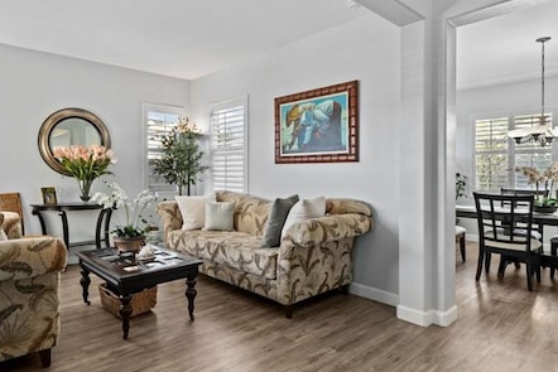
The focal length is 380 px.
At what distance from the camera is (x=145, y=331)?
2795 mm

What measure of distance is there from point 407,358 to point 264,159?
110 inches

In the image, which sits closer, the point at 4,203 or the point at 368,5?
the point at 368,5

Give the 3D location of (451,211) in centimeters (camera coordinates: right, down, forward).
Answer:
(132, 19, 320)

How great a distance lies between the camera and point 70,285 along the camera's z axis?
3.77m

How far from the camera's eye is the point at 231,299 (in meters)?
3.56

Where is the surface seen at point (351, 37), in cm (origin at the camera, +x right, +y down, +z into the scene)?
(69, -147, 383)

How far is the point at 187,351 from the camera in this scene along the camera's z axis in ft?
8.32

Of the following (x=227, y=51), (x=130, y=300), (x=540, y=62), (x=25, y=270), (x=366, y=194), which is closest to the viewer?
(x=25, y=270)

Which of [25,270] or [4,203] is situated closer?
[25,270]

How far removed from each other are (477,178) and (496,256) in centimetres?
180

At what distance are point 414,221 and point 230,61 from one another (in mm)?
3190

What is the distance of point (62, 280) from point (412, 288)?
11.4 ft

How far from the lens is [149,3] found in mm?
3248

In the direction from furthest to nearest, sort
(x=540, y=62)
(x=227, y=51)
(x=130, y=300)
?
(x=540, y=62) → (x=227, y=51) → (x=130, y=300)

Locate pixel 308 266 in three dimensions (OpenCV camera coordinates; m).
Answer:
(0.23, 0.67, 3.27)

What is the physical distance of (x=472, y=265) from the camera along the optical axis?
203 inches

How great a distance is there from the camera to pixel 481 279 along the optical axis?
453 centimetres

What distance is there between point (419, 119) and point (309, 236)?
1.24m

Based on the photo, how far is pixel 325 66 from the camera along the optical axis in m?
4.10

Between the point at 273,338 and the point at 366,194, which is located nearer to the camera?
the point at 273,338

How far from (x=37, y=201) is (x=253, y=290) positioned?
118 inches

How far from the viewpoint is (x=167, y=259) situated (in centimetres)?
305
